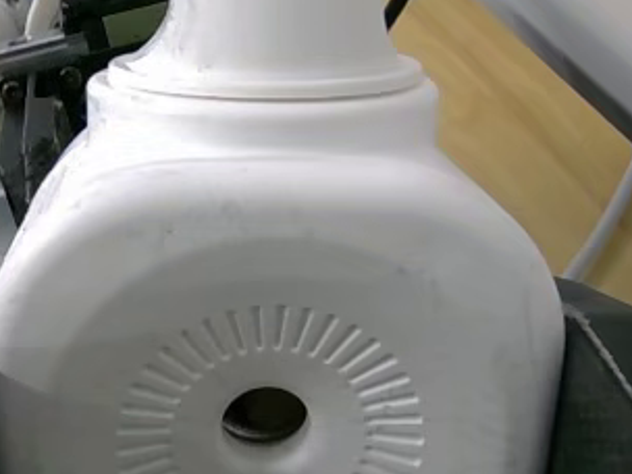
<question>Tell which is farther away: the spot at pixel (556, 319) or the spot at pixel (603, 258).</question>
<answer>spot at pixel (603, 258)</answer>
